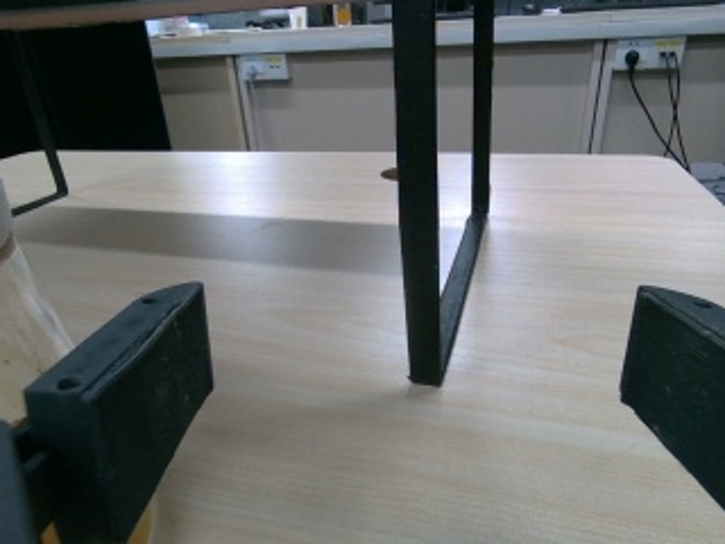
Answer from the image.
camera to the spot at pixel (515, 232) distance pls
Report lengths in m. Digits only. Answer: 0.426
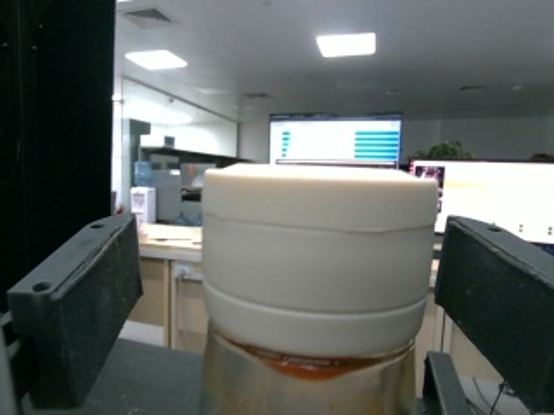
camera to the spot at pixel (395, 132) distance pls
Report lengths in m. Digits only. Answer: 4.411
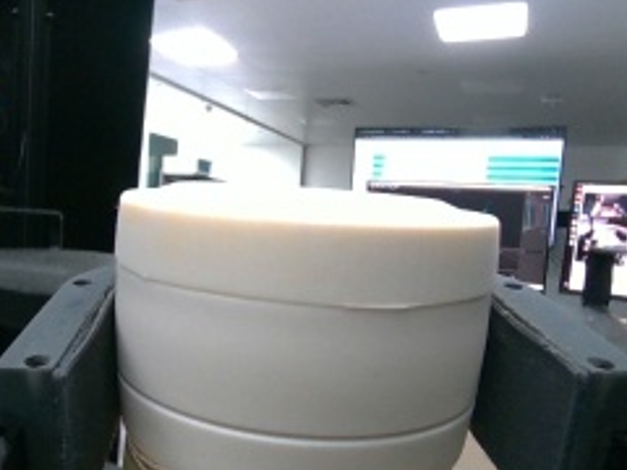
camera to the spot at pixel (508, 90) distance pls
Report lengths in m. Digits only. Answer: 5.100
